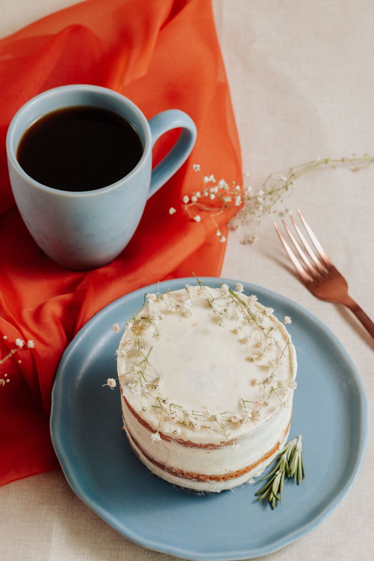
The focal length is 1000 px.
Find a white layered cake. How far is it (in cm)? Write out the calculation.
Location: (206, 386)
Edge pixels: (201, 285), (211, 490)
Size in pixels = √((211 − 201)² + (490 − 285)²) = 205 px
Physical size ≈ 12.3 cm
Depth = focal length × physical size ÷ size in pixels = 1000 × 12.3 ÷ 205 = 60.0 cm
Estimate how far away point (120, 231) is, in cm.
67.9
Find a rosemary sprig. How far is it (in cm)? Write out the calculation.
Location: (282, 471)
Edge pixels: (266, 499), (300, 436)
Size in pixels = √((300 − 266)² + (499 − 436)²) = 72 px
Physical size ≈ 4.6 cm
Depth = focal length × physical size ÷ size in pixels = 1000 × 4.6 ÷ 72 = 63.9 cm
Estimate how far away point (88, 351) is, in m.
0.67
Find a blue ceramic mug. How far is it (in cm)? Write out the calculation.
Location: (102, 207)
Edge pixels: (45, 251), (140, 111)
Size in pixels = √((140 − 45)² + (251 − 111)²) = 169 px
Physical size ≈ 11.3 cm
Depth = focal length × physical size ÷ size in pixels = 1000 × 11.3 ÷ 169 = 66.9 cm
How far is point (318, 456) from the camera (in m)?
0.64
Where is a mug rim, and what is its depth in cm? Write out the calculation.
Location: (72, 89)
Edge pixels: (5, 139), (149, 130)
Size in pixels = √((149 − 5)² + (139 − 130)²) = 144 px
Physical size ≈ 9.5 cm
Depth = focal length × physical size ÷ size in pixels = 1000 × 9.5 ÷ 144 = 66.0 cm
